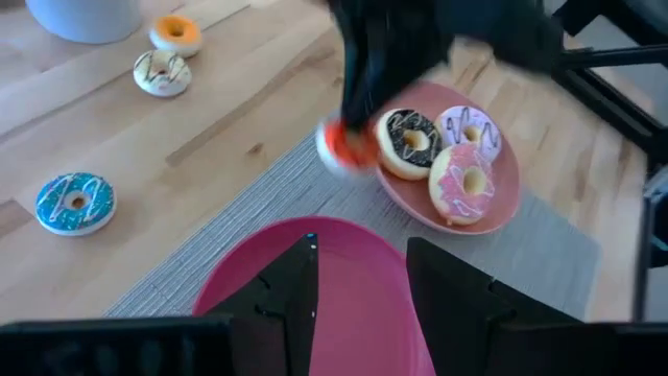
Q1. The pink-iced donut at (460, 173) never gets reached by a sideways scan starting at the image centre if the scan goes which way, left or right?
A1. left

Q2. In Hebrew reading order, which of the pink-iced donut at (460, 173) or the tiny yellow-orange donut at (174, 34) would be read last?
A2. the tiny yellow-orange donut

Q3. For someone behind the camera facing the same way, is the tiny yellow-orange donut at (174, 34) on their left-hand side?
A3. yes

